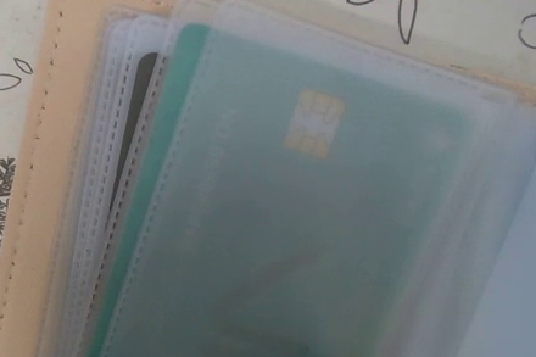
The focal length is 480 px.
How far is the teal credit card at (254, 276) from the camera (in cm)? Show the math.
Real size ~ 5.5 cm
Endpoints: (124, 234), (388, 320)
Apparent size = sqrt((388 - 124)**2 + (320 - 234)**2) = 278 px
Depth = focal length * real size / apparent size = 480 * 5.5 / 278 = 9.5 cm
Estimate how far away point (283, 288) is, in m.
0.094
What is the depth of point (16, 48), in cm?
9.9
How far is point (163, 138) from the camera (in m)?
0.093
